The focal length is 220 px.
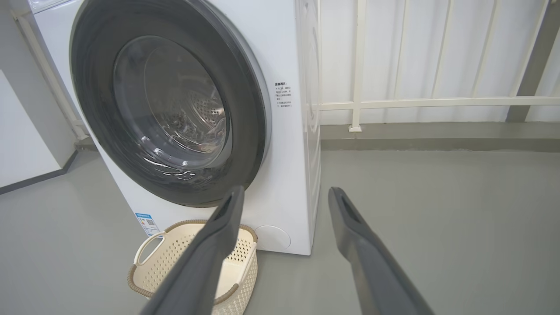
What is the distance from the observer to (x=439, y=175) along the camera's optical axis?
910 millimetres

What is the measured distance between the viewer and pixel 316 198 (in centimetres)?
68.6

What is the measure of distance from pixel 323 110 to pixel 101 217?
3.723 feet

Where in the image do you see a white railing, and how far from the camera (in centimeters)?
[438,103], 110.4 centimeters

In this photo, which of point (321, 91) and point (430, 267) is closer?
point (430, 267)

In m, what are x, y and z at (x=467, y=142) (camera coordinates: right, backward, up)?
(0.943, -1.058, 0.066)

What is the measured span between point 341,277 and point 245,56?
0.56 metres

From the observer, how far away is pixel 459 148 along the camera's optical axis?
107.6 centimetres

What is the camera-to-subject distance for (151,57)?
1.503ft

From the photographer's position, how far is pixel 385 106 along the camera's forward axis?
1119 millimetres

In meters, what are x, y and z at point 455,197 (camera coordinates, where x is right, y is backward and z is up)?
(0.643, -0.774, -0.150)

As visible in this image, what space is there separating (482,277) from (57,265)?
125.1 centimetres

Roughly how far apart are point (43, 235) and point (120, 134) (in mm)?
753

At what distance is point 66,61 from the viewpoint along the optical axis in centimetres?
47.1

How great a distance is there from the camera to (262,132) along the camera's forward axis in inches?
15.79

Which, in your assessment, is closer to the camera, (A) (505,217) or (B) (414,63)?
(A) (505,217)

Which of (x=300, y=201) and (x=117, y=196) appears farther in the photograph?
(x=117, y=196)

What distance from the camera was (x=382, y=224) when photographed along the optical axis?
0.70 meters
